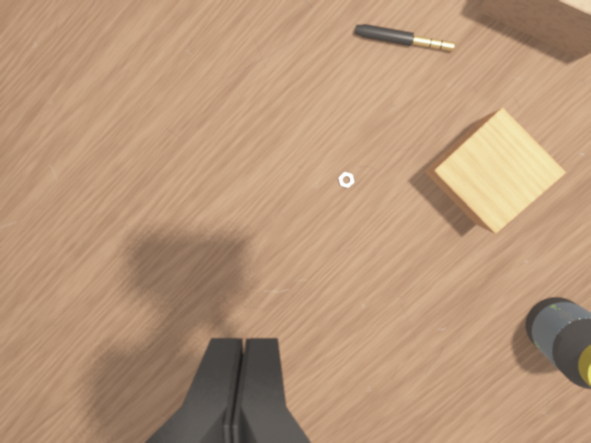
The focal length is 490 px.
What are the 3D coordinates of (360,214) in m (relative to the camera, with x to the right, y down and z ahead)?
(0.050, -0.005, 0.372)

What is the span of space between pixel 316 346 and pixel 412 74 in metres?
0.220

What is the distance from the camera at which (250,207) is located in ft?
1.259

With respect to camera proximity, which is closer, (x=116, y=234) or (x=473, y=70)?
(x=473, y=70)

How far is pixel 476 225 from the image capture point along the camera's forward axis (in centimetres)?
36.0

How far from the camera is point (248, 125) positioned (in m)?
0.378

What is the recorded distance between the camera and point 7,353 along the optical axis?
428 mm

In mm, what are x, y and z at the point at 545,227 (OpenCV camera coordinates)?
(181, 4, 353)

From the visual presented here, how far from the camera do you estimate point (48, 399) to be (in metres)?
0.427

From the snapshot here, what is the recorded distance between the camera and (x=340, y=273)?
14.90 inches

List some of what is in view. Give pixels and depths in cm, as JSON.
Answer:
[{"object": "nut", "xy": [351, 182], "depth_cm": 36.5}, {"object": "plug", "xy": [401, 37], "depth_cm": 34.6}, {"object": "bottle", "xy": [562, 337], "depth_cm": 30.0}, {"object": "block", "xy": [494, 171], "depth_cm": 30.2}]

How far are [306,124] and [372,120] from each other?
50 mm

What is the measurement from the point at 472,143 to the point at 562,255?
0.122 metres

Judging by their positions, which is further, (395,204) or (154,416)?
(154,416)

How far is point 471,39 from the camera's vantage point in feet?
1.143

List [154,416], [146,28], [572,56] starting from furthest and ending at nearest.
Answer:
[154,416], [146,28], [572,56]

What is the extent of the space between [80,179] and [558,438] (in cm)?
42.5

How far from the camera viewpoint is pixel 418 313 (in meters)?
0.372
